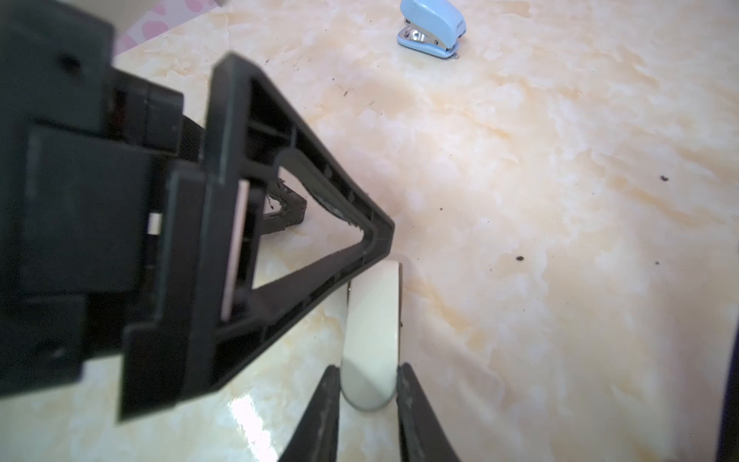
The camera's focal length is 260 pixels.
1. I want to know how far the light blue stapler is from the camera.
22.0 cm
